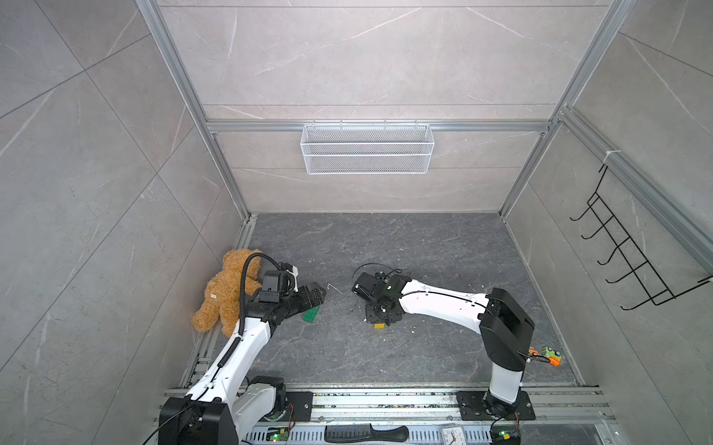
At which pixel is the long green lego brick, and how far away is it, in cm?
(309, 315), 90.6 cm
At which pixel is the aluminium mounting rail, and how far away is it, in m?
(569, 405), 0.766 m
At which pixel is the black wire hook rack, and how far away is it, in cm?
(656, 293), 59.4 cm
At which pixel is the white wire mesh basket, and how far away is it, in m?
(324, 153), 0.956 m
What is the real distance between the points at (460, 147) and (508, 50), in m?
0.317
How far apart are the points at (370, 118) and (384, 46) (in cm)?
21.4
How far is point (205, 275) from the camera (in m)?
0.935
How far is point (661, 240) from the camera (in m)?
0.626
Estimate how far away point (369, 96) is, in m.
0.873
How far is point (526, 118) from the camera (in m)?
0.935
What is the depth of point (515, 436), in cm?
73.2
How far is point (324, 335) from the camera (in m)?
0.883
